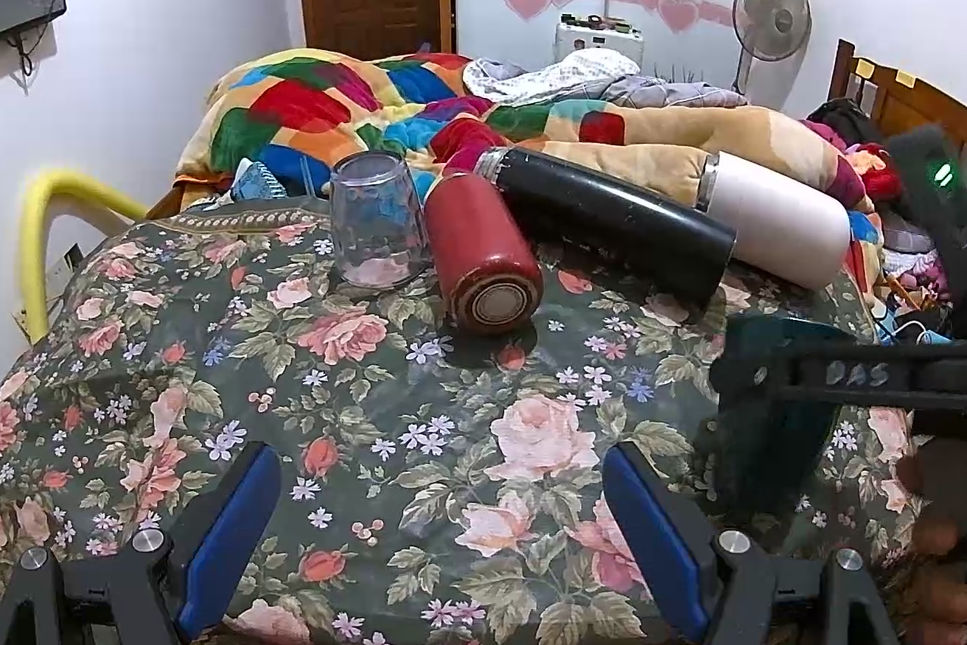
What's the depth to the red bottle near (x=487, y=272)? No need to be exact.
24 centimeters
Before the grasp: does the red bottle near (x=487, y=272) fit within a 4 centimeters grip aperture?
No
